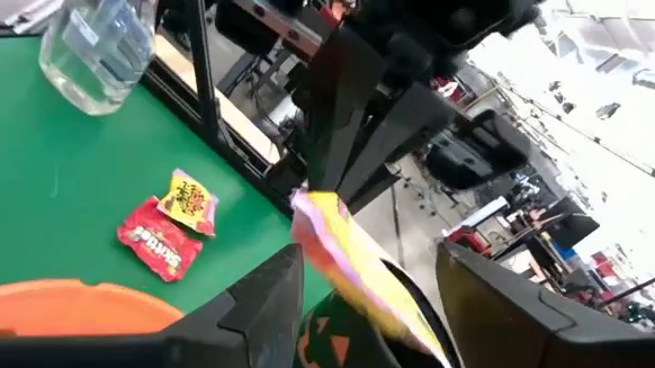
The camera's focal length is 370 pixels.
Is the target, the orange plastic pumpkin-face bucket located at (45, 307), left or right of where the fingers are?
left
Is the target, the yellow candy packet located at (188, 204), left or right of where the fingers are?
left
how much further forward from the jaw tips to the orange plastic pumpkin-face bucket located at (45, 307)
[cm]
4.2
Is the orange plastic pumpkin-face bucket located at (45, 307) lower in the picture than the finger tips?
yes
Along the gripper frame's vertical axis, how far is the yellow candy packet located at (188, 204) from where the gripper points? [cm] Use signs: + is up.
-10.0
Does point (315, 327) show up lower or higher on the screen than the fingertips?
lower
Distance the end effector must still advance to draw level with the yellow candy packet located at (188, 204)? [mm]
310
